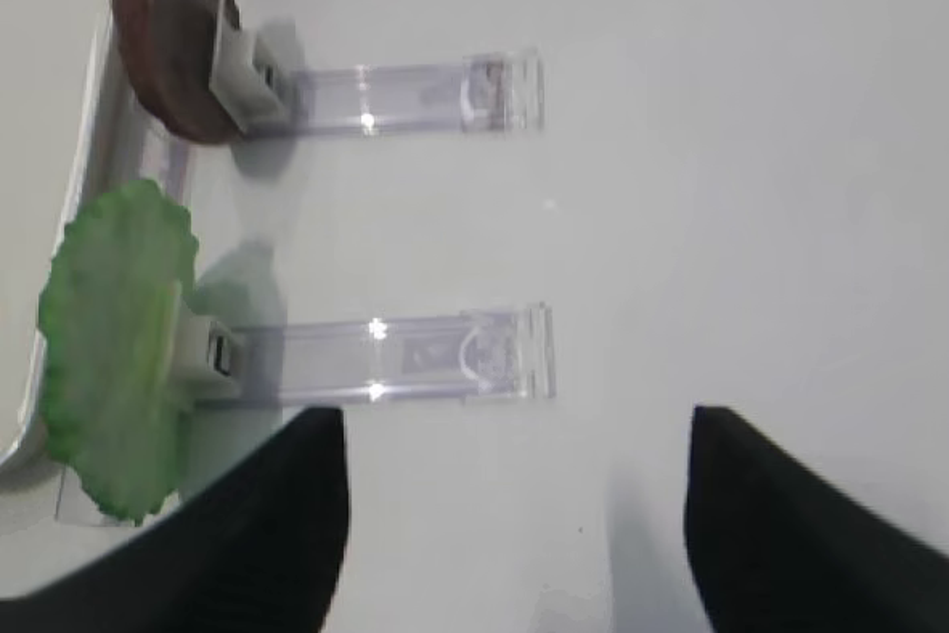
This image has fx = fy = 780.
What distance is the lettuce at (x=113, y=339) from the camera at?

25.7cm

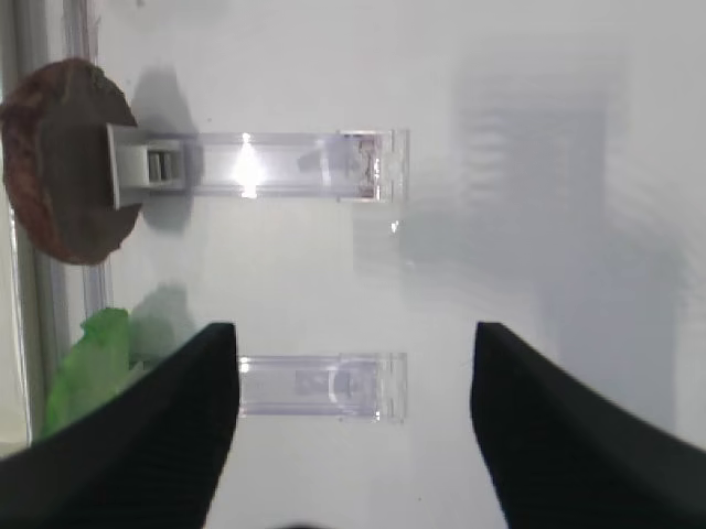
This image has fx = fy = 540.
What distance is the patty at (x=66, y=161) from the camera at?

21.4cm

